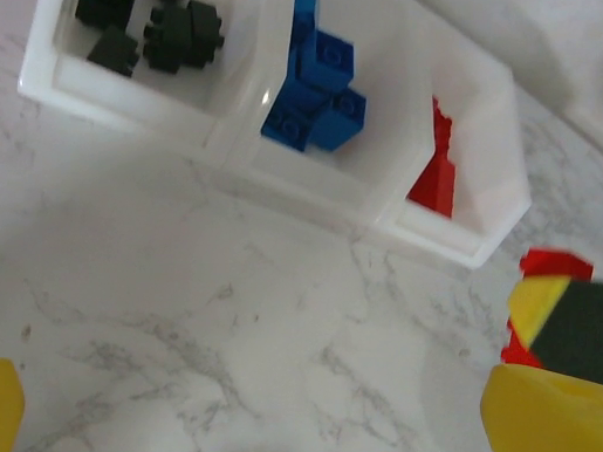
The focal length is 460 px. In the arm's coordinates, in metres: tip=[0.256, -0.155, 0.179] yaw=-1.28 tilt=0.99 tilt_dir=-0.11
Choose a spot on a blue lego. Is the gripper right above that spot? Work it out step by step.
Blue lego: pixel (340, 121)
Spot straight below the gripper: (82, 402)
Gap right in the image ~ 0.147 m
Gap up in the image ~ 0.197 m
Image right, in the arm's axes = (cos(yaw), sin(yaw)) = (cos(-1.28), sin(-1.28)) = (0.287, -0.958)
Image up, in the arm's axes = (-sin(yaw), cos(yaw)) = (0.958, 0.287)
Move = gap right * image right + gap up * image up = 0.147 * (0.287, -0.958) + 0.197 * (0.958, 0.287) = (0.231, -0.084) m
Goal = tip + move = (0.256, -0.155) + (0.231, -0.084) = (0.487, -0.239) m
Length of the move = sqrt(0.231**2 + (-0.084)**2) = 0.246 m
Lined up (within 0.02 m)? 0.246 >= 0.02, so no
